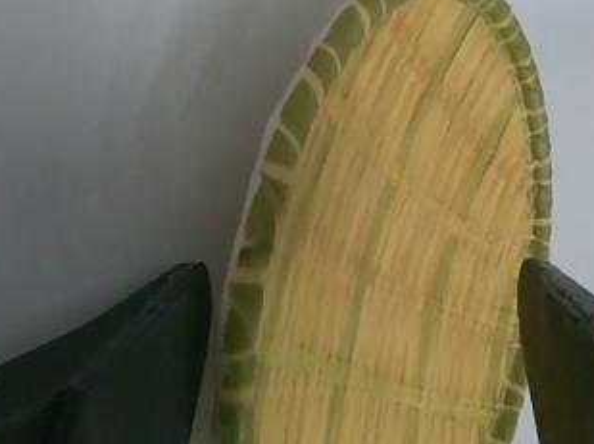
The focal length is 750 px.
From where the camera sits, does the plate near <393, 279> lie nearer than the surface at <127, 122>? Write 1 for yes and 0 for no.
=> 0
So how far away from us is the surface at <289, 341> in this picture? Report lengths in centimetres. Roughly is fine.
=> approximately 16cm
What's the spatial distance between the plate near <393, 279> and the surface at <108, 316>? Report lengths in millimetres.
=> approximately 101mm
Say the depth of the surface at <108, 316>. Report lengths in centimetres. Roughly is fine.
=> approximately 12cm
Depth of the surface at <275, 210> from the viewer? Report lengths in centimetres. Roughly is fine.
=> approximately 14cm
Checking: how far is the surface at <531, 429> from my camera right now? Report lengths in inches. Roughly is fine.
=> approximately 13in
